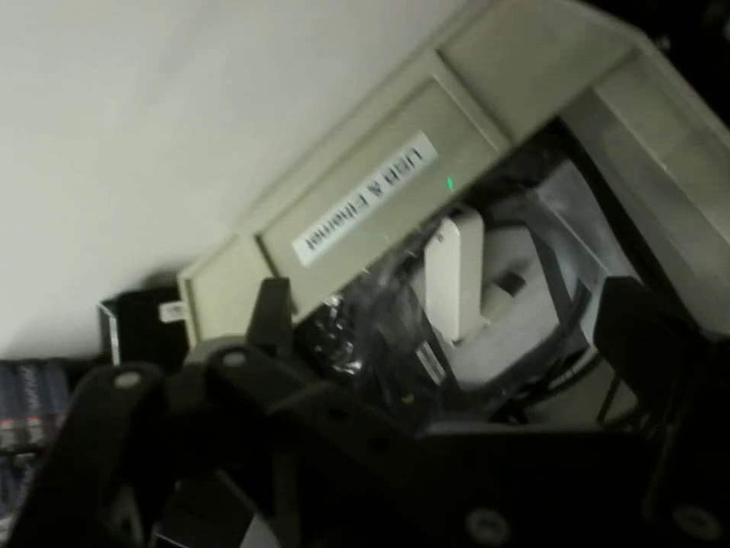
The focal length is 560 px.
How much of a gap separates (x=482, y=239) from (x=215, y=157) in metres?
0.139

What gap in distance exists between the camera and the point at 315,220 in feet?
0.738

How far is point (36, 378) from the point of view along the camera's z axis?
31.3 cm

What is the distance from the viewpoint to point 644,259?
0.309 meters

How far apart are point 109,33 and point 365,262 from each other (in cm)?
12.5

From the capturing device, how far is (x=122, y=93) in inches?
8.72

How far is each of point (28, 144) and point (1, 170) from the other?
0.016 metres

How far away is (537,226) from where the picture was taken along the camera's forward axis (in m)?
0.315

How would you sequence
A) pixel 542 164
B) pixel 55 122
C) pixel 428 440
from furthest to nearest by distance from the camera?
pixel 542 164 > pixel 55 122 > pixel 428 440

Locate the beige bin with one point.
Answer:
(529, 84)

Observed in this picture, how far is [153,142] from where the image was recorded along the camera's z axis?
24.5cm

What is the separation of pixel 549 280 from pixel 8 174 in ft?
0.930

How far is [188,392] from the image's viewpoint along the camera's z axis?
0.110 meters

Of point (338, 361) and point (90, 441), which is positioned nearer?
point (90, 441)

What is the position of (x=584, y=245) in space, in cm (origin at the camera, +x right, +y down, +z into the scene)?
(12.2, -1.6, 31.2)

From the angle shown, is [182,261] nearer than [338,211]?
No

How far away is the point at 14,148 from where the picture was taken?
217 mm

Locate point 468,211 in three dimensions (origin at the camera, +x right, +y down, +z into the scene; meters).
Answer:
(0.052, -0.032, 0.281)
